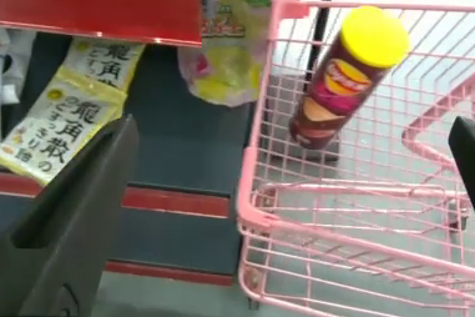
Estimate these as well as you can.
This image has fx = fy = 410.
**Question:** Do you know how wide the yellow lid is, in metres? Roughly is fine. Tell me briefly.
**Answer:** Around 0.07m across.

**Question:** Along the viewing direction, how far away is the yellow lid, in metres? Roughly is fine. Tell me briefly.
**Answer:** Depth: 0.39m.

